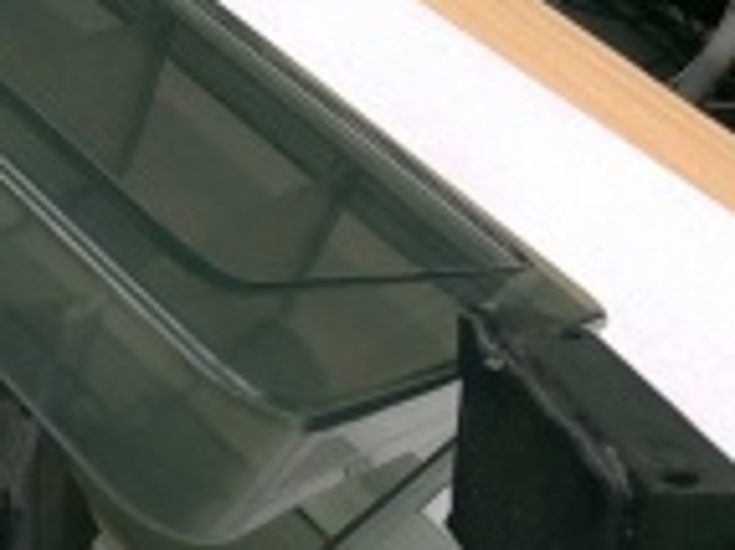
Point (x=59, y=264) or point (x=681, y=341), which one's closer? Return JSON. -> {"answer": "point (x=59, y=264)"}
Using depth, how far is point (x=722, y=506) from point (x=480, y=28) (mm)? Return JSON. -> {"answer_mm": 352}
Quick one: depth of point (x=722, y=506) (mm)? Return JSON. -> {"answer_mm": 73}
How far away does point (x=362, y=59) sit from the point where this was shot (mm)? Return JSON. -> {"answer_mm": 318}
